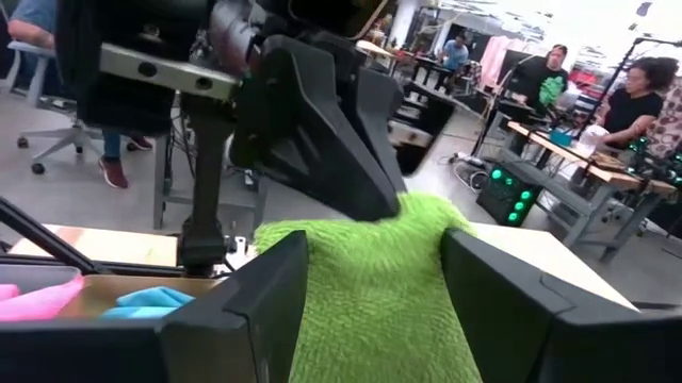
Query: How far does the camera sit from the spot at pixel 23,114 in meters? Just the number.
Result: 2.74
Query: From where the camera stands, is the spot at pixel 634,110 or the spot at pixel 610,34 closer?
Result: spot at pixel 634,110
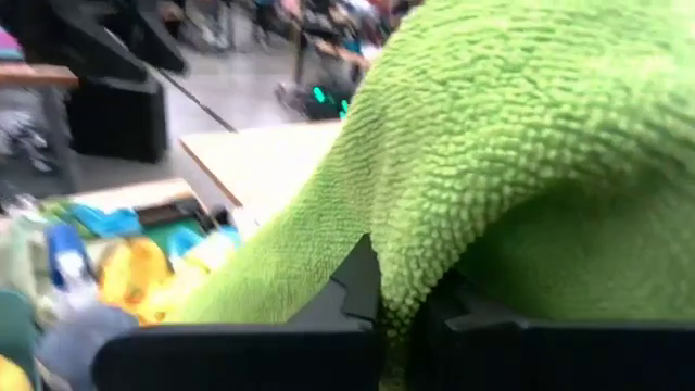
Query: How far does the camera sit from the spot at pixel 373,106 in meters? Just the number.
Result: 0.09
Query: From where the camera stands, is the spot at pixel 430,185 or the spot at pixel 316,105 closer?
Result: spot at pixel 430,185
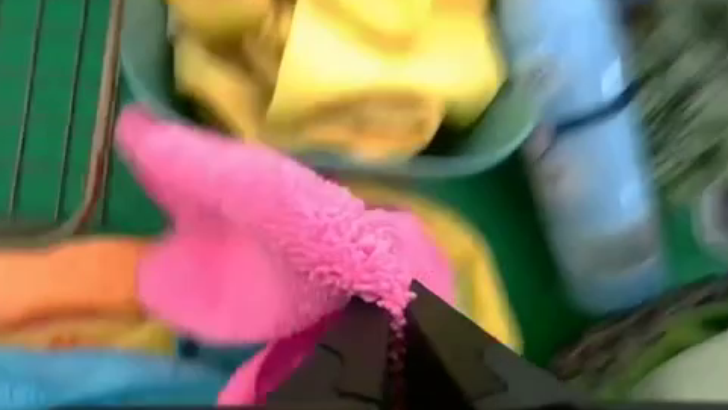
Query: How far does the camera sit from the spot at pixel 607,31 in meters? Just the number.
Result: 0.26
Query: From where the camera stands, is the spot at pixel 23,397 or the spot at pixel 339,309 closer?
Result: spot at pixel 339,309
